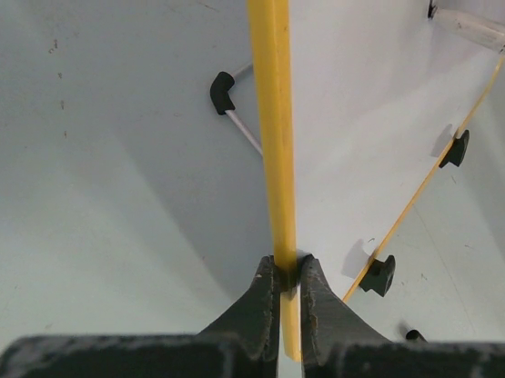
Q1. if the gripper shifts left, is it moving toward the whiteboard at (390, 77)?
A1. No

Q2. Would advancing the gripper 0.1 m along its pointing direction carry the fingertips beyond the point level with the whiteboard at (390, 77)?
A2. Yes

